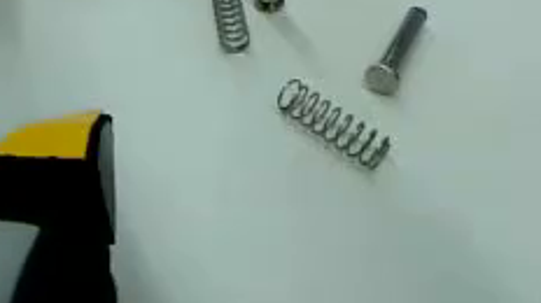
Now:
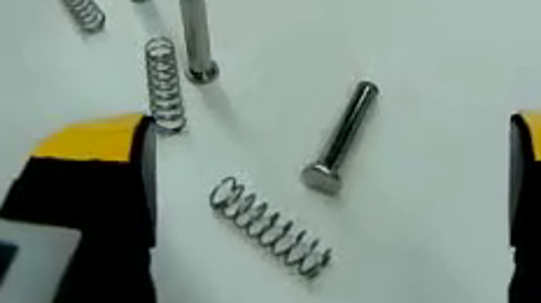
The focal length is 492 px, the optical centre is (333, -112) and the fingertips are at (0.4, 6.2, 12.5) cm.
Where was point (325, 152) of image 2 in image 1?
[384, 56]
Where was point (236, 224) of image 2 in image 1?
[301, 123]
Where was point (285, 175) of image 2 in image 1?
[345, 81]
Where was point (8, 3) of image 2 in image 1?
out of view
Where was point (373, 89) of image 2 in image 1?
[422, 12]
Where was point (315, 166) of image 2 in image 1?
[378, 66]
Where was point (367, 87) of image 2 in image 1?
[417, 11]
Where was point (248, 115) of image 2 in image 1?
[309, 35]
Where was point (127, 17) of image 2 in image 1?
out of view
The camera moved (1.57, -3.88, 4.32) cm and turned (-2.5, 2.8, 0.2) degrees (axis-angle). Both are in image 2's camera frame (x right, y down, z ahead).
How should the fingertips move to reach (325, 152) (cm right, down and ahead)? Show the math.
Match in image 1: (384, 56)
Lens distortion: too large to triangulate
Estimated depth ≈ 18.2 cm
Right of the camera ≈ -0.3 cm
Down from the camera ≈ 10.9 cm
Offset = (right, down, depth) - fingertips = (-0.3, 10.9, 18.2) - (0.4, 6.2, 12.5) = (-0.7, 4.7, 5.7) cm
Would the fingertips close on that exact spot? no
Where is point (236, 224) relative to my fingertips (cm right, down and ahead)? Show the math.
Match in image 1: (301, 123)
Lens distortion: too large to triangulate
Estimated depth ≈ 15.6 cm
Right of the camera ≈ -3.7 cm
Down from the camera ≈ 13.0 cm
Offset = (right, down, depth) - fingertips = (-3.7, 13.0, 15.6) - (0.4, 6.2, 12.5) = (-4.1, 6.8, 3.1) cm
Would the fingertips close on that exact spot? no
